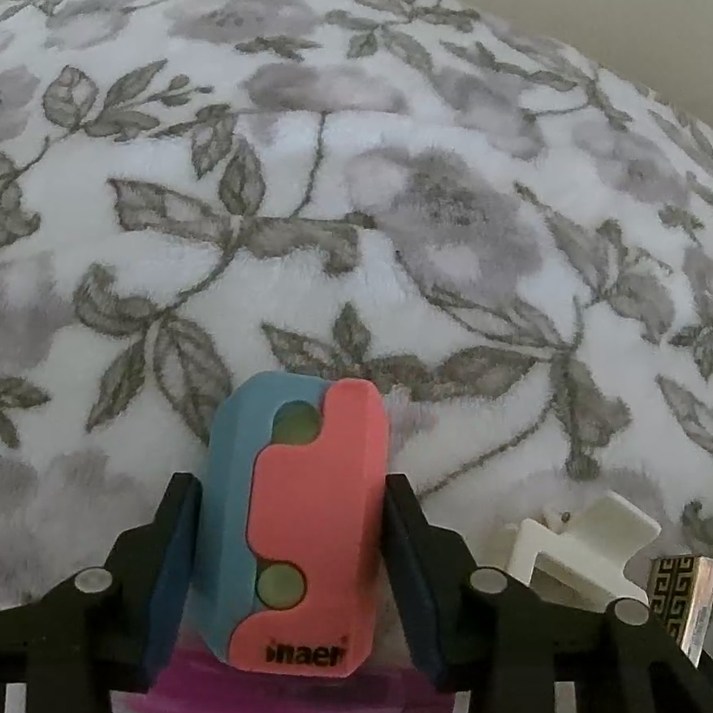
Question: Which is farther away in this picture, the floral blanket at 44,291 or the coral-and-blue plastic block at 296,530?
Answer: The floral blanket

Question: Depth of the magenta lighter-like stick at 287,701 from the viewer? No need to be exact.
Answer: Around 96 mm

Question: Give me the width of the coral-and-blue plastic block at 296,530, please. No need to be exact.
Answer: Around 40 mm

